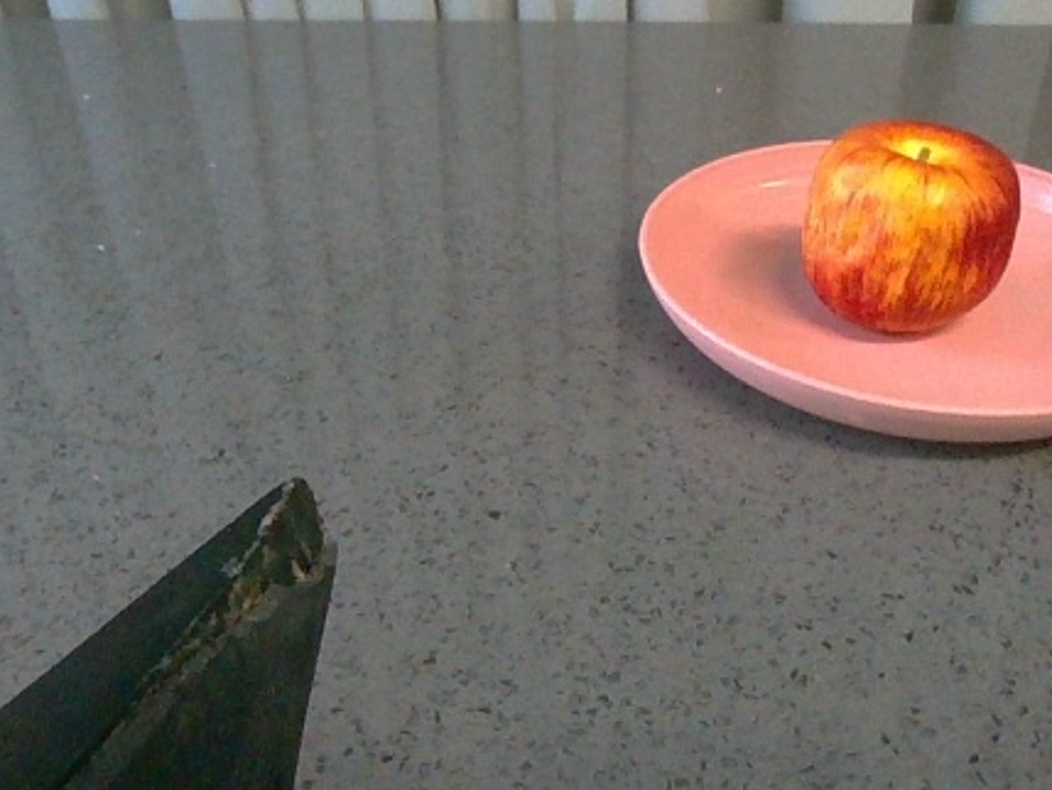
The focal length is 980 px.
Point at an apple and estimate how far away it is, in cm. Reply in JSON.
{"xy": [913, 199], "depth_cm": 30.1}
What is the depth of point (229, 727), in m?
0.080
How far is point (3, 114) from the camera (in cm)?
55.3
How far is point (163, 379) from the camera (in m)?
0.322
